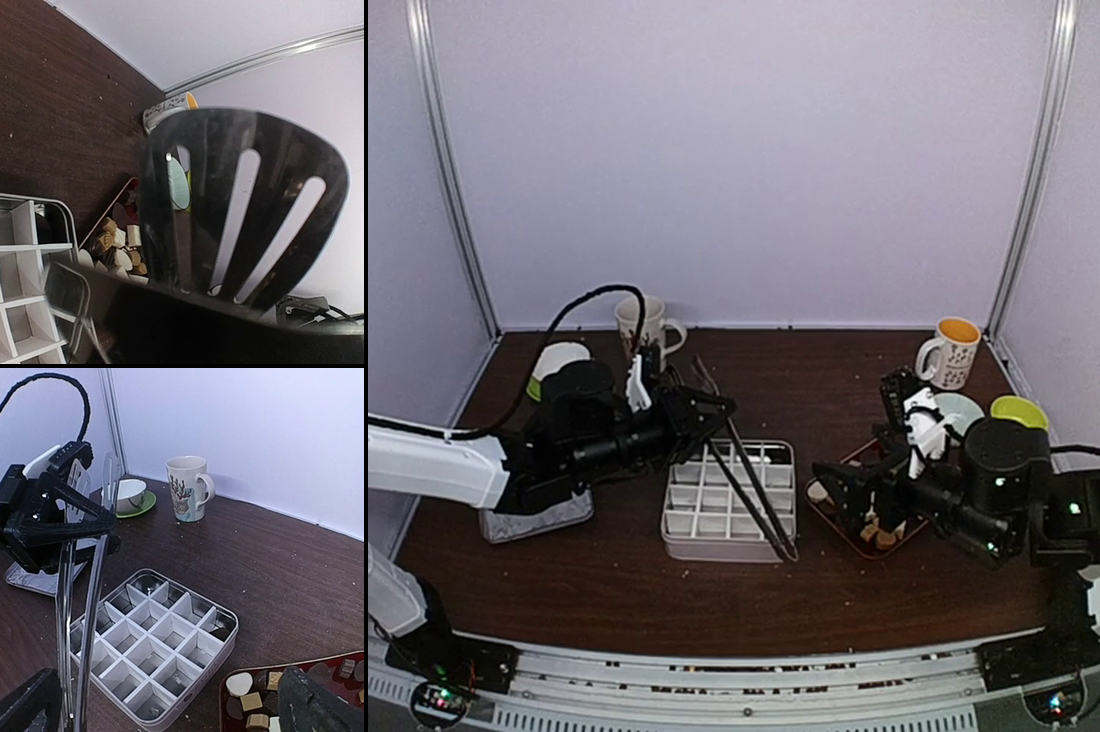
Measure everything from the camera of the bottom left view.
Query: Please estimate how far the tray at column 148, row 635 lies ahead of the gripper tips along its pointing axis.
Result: Approx. 185 mm.
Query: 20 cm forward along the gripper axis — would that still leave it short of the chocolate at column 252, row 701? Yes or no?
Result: No.
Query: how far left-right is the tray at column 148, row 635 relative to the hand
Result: Should be 23 mm to the left.
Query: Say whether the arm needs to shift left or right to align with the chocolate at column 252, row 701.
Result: Right, judging by the image.
